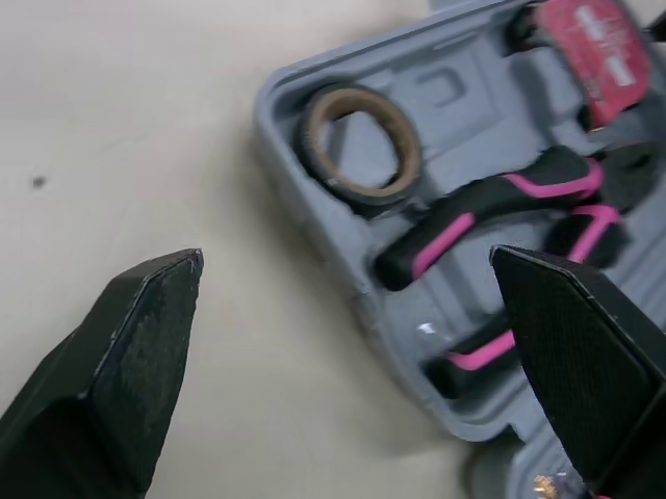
Query: Depth estimate for the surface at (378, 360), please. (in centimetres) Number only.
Result: 12.7
Query: Depth estimate for the surface at (347, 403), please. (in centimetres) Number only.
Result: 12.1
Query: Depth estimate for the surface at (155, 379), please. (in centimetres) Number only.
Result: 7.0
Query: Depth estimate for the surface at (520, 301), please. (in centimetres) Number only.
Result: 8.6
Query: Depth estimate for the surface at (338, 155), please. (in centimetres) Number only.
Result: 12.8
Query: Depth estimate for the surface at (156, 306), please. (in centimetres) Number only.
Result: 7.1
Query: I want to know how far the surface at (547, 411) is from the camera. (in centimetres) Number only.
Result: 7.7
